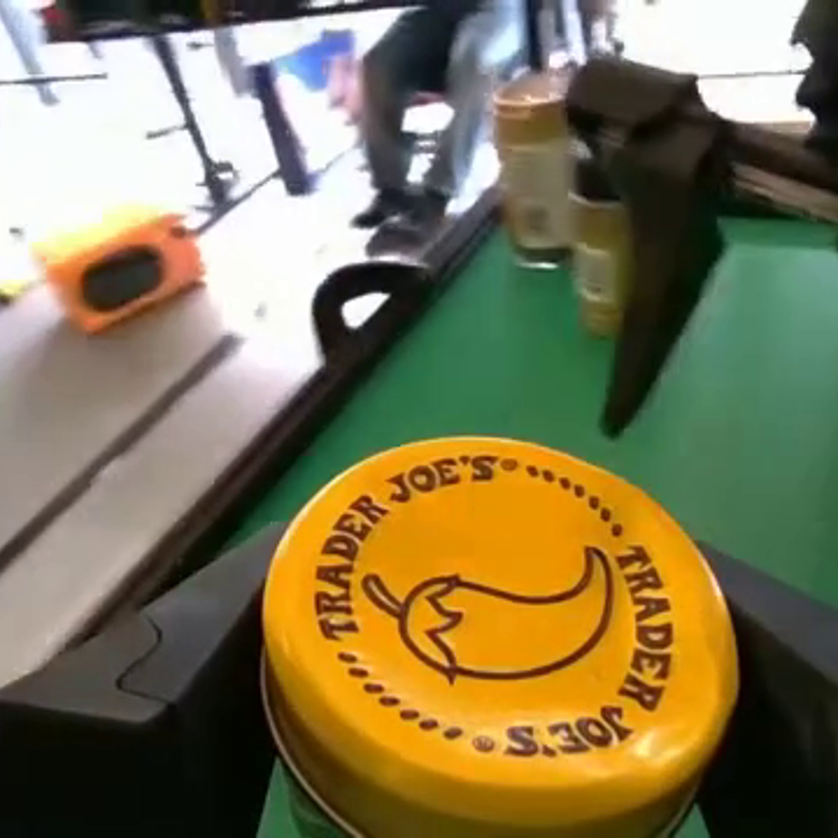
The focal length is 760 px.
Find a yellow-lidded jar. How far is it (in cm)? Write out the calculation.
Position in the image: (499, 627)
Endpoints: (264, 637), (734, 637)
Size in the image = 734 − 264 = 470 px
Physical size ≈ 4.6 cm
Distance = focal length × physical size / size in the image = 760 × 4.6 / 470 = 7.4 cm
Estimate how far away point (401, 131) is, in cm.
248.8
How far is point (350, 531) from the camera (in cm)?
8.1
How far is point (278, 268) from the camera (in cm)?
239.3
